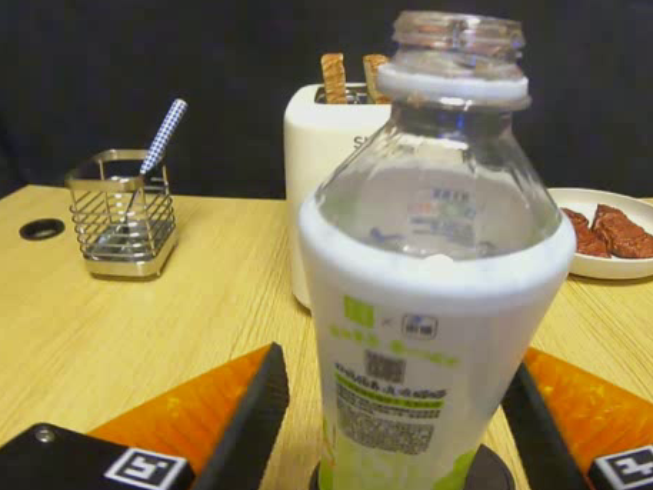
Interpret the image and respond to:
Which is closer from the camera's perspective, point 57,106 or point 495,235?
point 495,235

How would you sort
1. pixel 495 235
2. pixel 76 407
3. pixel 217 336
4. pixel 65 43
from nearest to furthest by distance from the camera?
pixel 495 235 < pixel 76 407 < pixel 217 336 < pixel 65 43

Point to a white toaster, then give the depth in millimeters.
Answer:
(325, 153), 275 millimeters

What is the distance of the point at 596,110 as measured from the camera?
1.703 feet

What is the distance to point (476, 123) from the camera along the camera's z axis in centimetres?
8.2

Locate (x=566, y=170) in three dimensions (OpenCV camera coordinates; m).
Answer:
(0.322, -0.107, 0.565)

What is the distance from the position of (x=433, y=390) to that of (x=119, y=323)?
0.28m

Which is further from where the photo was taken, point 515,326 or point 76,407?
point 76,407

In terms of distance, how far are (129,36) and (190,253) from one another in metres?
0.34

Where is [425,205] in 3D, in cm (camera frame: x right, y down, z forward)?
(1.8, -0.8, 8.2)

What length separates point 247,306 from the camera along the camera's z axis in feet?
1.10

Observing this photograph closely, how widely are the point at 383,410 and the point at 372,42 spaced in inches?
19.43

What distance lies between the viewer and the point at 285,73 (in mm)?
513

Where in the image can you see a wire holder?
[123,210]

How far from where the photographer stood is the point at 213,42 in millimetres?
499

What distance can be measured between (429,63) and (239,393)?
10.7 cm

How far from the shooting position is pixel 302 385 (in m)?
0.26

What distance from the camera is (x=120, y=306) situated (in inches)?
12.94

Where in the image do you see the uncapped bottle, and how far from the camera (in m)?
(425, 305), 0.079 m

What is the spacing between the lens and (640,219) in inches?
17.46
